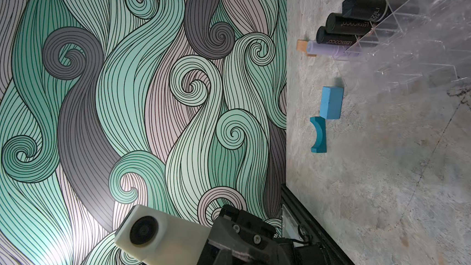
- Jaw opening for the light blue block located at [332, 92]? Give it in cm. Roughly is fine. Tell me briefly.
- The light blue block located at [332, 92]: about 4 centimeters.
